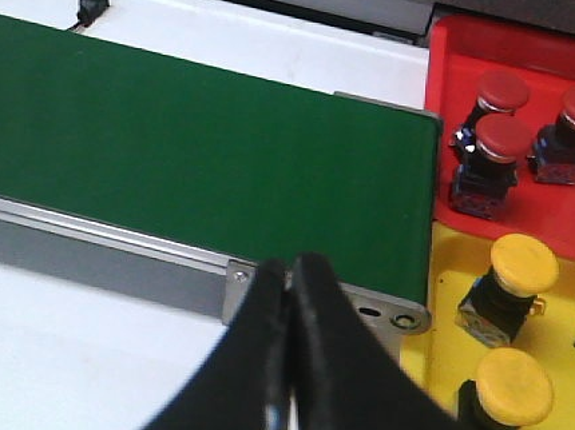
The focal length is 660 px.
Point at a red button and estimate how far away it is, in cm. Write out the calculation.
Pixel: (503, 90)
Endpoints: (481, 76), (523, 104)
Apparent span = √((523 − 481)² + (104 − 76)²) = 50 px
Physical span ≈ 3.6 cm
Depth = focal length × physical span ÷ apparent span = 660 × 3.6 ÷ 50 = 47.5 cm
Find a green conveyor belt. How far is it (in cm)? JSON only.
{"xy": [245, 167], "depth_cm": 40.6}
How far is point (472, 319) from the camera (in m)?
0.410
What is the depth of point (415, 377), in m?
0.369
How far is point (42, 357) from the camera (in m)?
0.379
